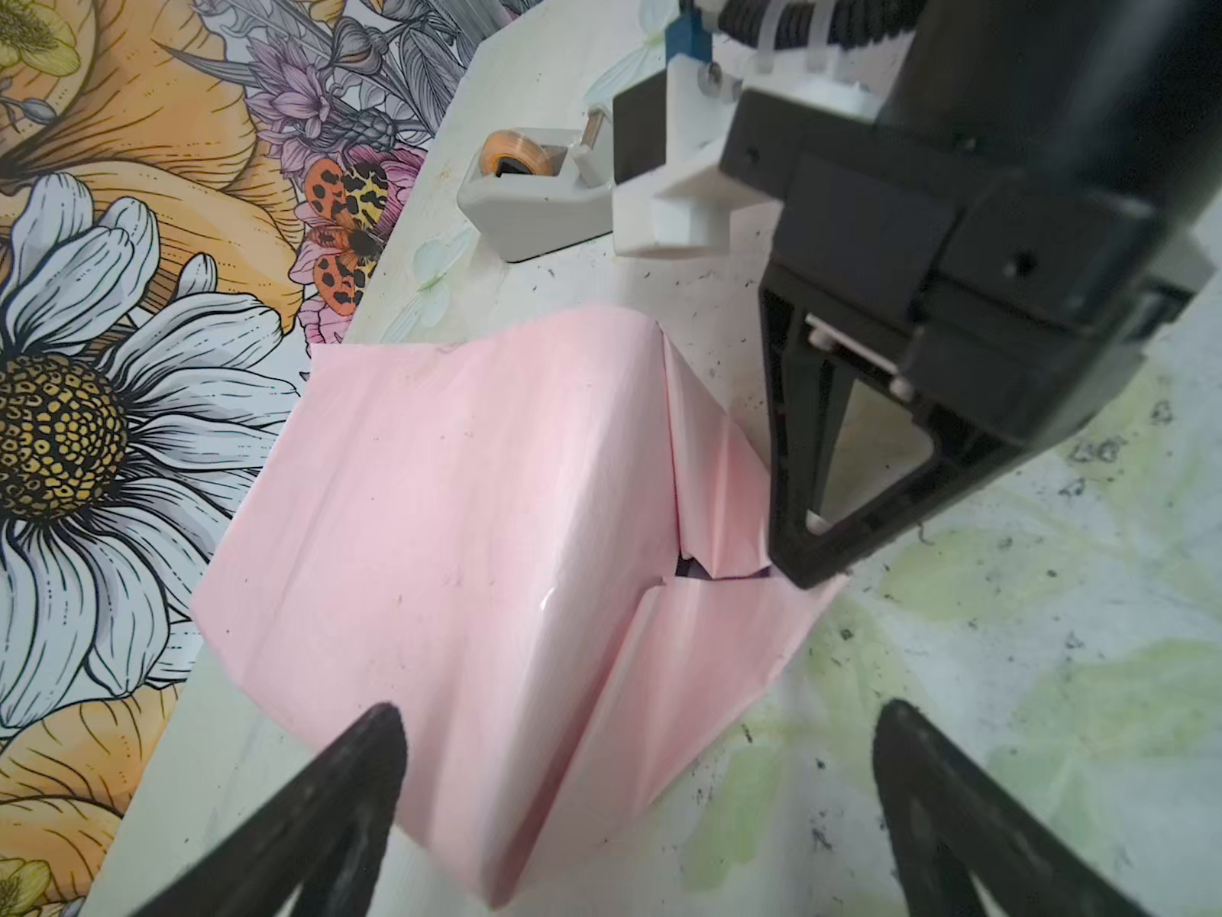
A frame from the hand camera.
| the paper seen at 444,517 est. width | 15.0 centimetres |
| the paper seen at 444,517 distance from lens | 15.2 centimetres |
